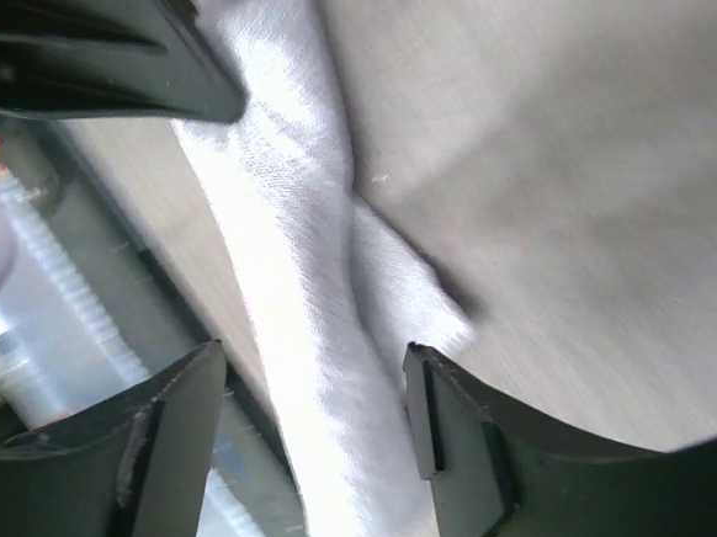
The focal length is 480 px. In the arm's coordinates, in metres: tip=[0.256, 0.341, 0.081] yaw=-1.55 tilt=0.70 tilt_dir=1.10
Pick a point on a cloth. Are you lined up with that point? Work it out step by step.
Cloth: pixel (338, 292)
Where the gripper would land if it went straight down: (417, 268)
Gap right in the picture ≈ -0.023 m
Gap up in the picture ≈ -0.009 m
Picture right, in the arm's axes = (cos(yaw), sin(yaw)) = (cos(-1.55), sin(-1.55)) = (0.021, -1.000)
Picture up, in the arm's axes = (-sin(yaw), cos(yaw)) = (1.000, 0.021)
Move = gap right × picture right + gap up × picture up = -0.023 × (0.021, -1.000) + (-0.009) × (1.000, 0.021) = (-0.009, 0.023) m
New position = tip + move = (0.256, 0.341) + (-0.009, 0.023) = (0.247, 0.364) m
Length of the move = √((-0.009)² + 0.023²) = 0.025 m
Lined up (within 0.02 m)? 0.025 ≥ 0.02, so no
